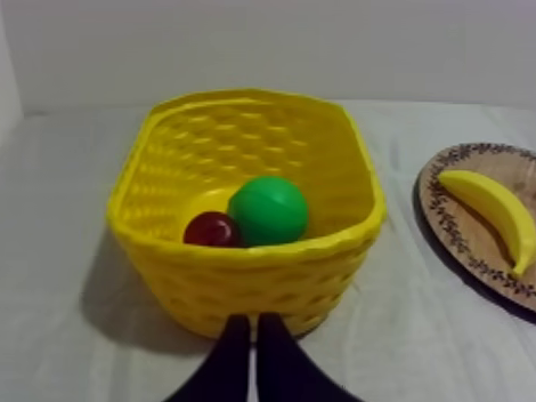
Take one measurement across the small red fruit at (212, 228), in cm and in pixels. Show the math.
Real span ≈ 4.1 cm
Edge pixels: (186, 227), (236, 230)
Span in pixels = √((236 - 186)² + (230 - 227)²) = 50 px
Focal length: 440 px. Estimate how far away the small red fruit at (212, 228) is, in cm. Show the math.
Distance = focal length · real span / span in pixels = 440 · 4.1 / 50 = 36.1 cm
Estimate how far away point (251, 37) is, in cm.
62.9
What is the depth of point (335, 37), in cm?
62.9
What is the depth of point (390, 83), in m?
0.671
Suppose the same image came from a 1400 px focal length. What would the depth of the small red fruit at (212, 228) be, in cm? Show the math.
Distance = focal length · real span / span in pixels = 1400 · 4.1 / 50 = 114.8 cm
